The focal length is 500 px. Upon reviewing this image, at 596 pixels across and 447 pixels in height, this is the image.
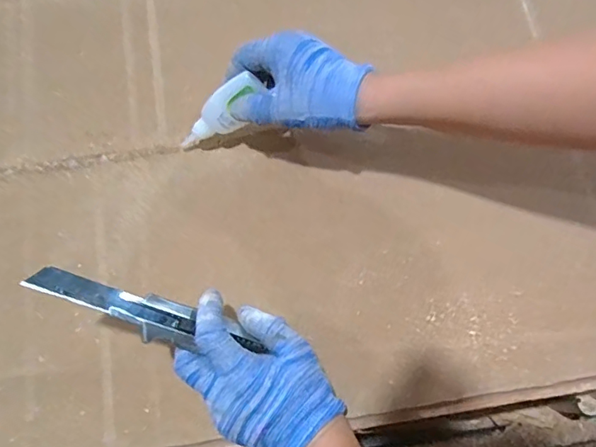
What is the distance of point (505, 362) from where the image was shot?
0.42 meters

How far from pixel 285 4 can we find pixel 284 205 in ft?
0.74

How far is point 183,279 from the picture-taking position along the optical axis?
1.463 ft

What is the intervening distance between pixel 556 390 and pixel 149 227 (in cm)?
38.3

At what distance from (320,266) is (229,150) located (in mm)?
141

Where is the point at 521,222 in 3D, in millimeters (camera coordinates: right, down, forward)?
(207, -1, 463)

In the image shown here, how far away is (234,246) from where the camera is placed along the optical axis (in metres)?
0.46

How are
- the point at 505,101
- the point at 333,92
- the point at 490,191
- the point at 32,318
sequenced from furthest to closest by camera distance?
the point at 490,191 > the point at 32,318 > the point at 333,92 > the point at 505,101

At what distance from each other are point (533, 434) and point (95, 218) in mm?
488

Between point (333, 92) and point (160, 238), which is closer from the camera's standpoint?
point (333, 92)

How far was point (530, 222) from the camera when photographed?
18.23 inches

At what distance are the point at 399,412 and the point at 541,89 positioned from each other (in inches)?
10.67

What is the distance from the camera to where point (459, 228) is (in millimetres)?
461

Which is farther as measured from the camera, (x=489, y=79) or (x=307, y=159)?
(x=307, y=159)

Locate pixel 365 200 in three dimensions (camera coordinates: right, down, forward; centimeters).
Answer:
(6.3, -2.2, 47.0)

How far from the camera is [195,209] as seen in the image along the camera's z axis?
0.47 m

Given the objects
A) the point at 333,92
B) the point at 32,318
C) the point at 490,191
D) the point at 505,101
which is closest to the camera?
the point at 505,101

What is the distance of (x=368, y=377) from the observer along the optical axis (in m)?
0.42

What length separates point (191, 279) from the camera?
446 millimetres

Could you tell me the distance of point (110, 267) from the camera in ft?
1.47

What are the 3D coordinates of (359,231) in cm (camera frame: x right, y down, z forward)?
(5.7, 0.7, 46.2)

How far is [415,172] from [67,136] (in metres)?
0.34

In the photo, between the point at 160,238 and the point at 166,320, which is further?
the point at 160,238
